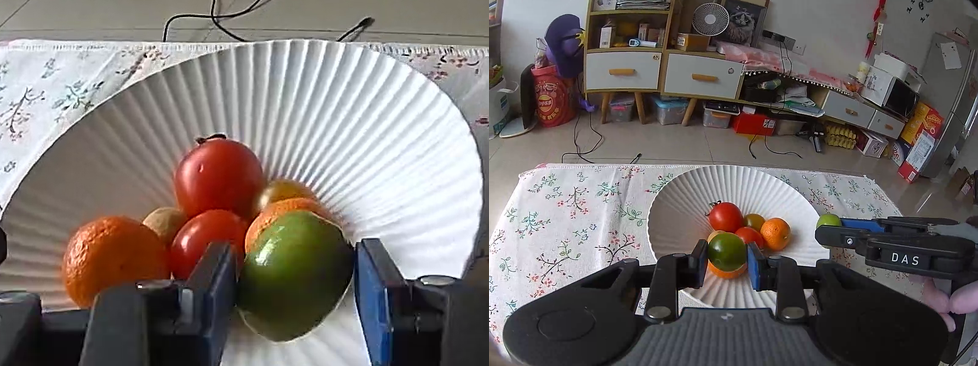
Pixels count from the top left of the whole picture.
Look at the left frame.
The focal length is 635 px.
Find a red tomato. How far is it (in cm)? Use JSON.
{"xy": [218, 178], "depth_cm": 25.8}
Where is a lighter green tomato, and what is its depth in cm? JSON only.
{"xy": [295, 276], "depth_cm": 13.3}
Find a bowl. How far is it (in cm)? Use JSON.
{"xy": [342, 76], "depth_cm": 29.1}
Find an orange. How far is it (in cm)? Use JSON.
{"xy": [116, 263], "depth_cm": 21.7}
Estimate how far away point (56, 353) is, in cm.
8.7
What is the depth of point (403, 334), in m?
0.098
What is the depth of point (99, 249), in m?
0.216
